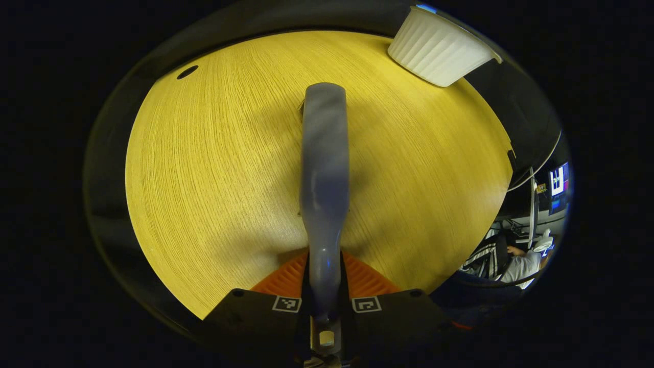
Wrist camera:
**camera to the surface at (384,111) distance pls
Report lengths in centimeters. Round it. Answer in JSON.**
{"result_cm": 16}

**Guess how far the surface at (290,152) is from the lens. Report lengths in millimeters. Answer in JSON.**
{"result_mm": 140}

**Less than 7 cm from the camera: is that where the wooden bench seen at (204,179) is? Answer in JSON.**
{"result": false}

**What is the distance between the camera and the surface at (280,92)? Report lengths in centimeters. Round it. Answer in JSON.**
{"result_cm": 14}

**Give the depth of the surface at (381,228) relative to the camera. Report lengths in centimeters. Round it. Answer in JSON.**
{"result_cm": 15}

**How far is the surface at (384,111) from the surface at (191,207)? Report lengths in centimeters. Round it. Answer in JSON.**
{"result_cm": 24}

